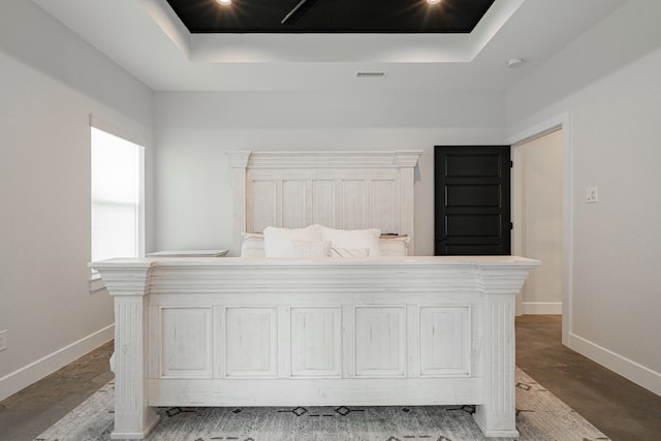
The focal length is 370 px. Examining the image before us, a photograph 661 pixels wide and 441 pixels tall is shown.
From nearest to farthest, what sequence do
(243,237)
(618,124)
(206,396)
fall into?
(206,396)
(618,124)
(243,237)

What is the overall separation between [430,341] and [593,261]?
204 centimetres

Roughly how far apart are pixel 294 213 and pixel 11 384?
9.08 ft

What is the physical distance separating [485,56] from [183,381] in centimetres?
364

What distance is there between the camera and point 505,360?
1824mm

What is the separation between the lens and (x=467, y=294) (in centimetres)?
188

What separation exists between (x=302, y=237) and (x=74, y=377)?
1.99 m

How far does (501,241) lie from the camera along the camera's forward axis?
4.35 meters

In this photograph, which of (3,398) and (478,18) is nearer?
(3,398)

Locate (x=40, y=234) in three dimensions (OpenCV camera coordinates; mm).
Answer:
(-2133, 106, 2709)

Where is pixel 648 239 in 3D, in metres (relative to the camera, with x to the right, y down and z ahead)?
(2.18, 0.13, 2.53)

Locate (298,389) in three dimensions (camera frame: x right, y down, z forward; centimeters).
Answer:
(-16, 86, 187)

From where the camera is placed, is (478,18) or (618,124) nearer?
(618,124)

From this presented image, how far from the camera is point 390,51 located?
3.60m

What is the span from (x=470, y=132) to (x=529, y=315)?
7.58 feet

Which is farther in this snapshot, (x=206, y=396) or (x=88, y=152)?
(x=88, y=152)

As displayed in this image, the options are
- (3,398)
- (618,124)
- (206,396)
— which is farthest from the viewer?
(618,124)

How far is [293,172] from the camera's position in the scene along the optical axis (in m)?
4.29

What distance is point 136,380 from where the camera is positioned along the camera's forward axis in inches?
71.0

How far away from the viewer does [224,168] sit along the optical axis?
14.6 feet

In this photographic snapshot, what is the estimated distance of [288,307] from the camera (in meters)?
1.87

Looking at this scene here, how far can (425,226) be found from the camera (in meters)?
4.46

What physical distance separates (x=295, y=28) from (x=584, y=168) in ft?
9.37
